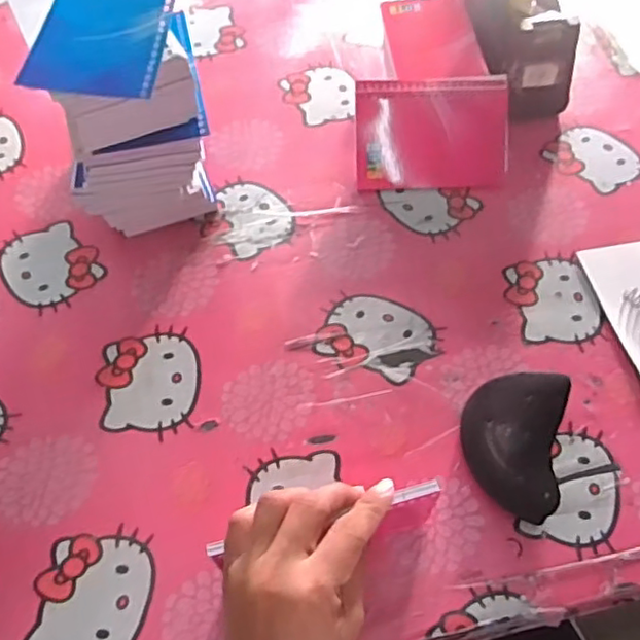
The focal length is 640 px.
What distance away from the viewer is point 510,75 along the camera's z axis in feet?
1.867

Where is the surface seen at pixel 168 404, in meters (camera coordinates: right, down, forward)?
(-0.110, 0.063, 0.469)

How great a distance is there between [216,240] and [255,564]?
30.7 cm

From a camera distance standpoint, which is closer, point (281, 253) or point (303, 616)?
point (303, 616)

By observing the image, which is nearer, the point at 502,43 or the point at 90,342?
the point at 90,342

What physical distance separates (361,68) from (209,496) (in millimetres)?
445

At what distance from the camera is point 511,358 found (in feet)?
1.568

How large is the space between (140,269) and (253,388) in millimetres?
146

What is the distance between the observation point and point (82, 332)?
0.501 m

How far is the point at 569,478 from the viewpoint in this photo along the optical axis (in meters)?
0.433

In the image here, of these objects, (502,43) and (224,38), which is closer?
(502,43)

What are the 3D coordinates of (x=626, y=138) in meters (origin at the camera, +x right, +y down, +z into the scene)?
(0.285, -0.168, 0.593)

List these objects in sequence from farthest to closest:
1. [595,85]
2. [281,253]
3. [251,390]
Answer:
1. [595,85]
2. [281,253]
3. [251,390]

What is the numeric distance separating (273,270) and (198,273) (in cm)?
6.1

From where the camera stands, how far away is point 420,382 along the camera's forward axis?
1.545 ft

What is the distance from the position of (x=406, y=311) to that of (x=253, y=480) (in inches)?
6.94

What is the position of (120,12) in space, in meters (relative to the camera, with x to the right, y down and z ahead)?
(-0.125, -0.193, 0.422)

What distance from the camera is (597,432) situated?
446 mm

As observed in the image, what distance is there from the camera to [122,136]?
444 mm

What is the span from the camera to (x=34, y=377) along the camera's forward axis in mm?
483

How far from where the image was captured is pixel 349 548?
309 millimetres

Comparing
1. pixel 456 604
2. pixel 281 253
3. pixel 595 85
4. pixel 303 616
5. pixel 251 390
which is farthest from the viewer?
pixel 595 85

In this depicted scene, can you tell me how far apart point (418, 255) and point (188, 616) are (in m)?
0.320
